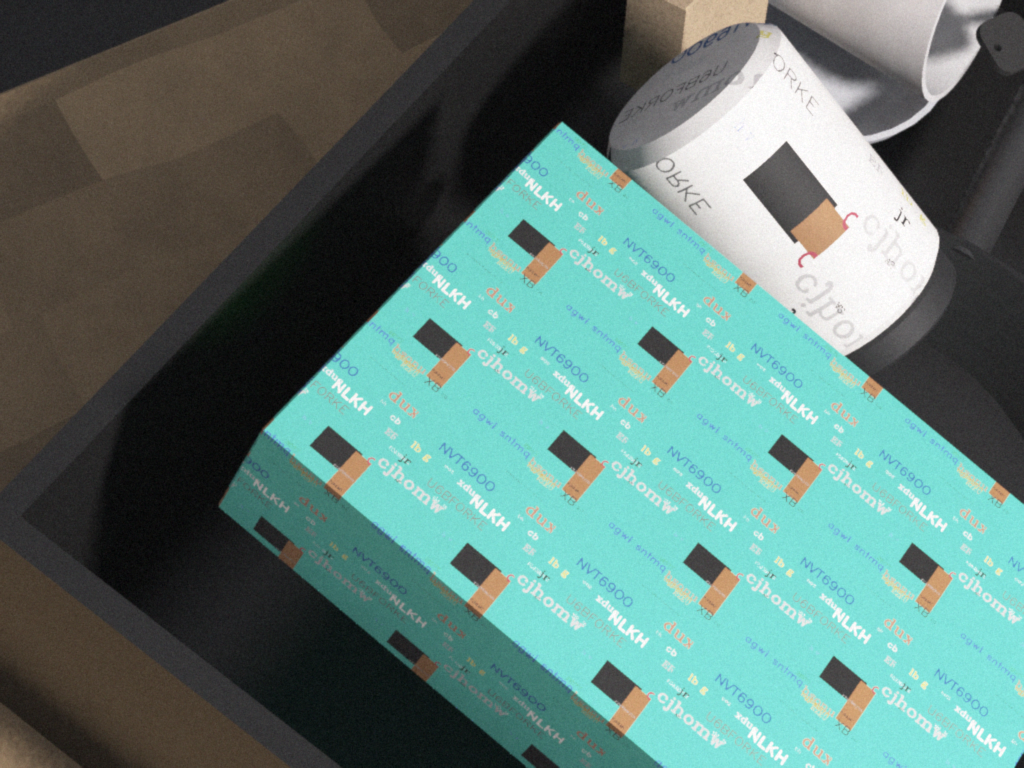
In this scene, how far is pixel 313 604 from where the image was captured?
1051mm

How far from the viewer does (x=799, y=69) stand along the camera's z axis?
3.259 feet

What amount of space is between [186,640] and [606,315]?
24.7 cm

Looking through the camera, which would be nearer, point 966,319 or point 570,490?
point 570,490

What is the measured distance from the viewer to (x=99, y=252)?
1107 millimetres

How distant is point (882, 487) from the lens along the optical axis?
0.92 meters

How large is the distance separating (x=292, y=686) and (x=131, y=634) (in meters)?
0.19

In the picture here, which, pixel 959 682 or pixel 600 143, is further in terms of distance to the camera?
pixel 600 143

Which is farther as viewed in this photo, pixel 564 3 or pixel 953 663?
pixel 564 3

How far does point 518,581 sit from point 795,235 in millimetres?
223

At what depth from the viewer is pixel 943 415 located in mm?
1090

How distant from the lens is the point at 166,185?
1.13m

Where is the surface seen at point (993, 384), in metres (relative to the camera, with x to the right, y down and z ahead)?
(0.211, 0.000, 1.102)

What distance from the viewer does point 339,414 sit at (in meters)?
0.85

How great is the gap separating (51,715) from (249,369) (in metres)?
0.16

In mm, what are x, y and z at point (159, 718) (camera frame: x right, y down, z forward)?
(-126, 119, 896)

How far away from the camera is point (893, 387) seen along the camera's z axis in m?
1.09

